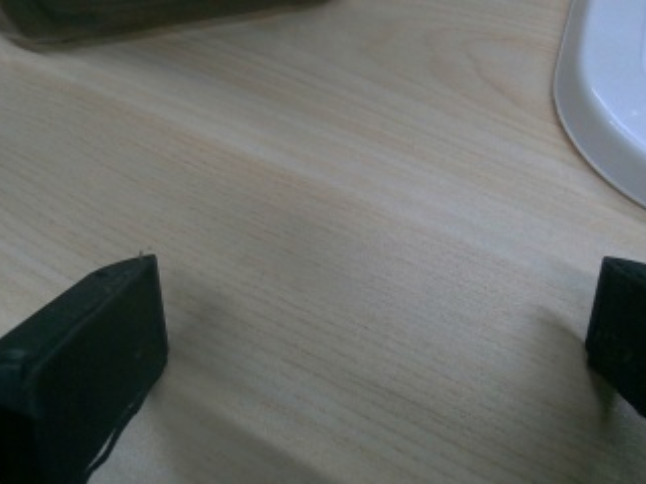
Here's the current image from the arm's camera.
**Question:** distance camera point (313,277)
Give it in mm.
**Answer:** About 105 mm from the camera.

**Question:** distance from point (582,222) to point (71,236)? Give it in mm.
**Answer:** Approximately 129 mm.

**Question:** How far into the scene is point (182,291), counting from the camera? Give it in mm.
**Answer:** 104 mm or so.

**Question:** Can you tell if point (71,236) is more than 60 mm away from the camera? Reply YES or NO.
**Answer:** YES

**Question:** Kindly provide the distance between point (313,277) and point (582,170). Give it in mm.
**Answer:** 79 mm

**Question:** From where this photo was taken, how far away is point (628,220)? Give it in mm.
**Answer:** Its depth is about 109 mm.

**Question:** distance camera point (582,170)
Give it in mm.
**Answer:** Maybe 117 mm.

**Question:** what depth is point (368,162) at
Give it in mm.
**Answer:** About 120 mm.

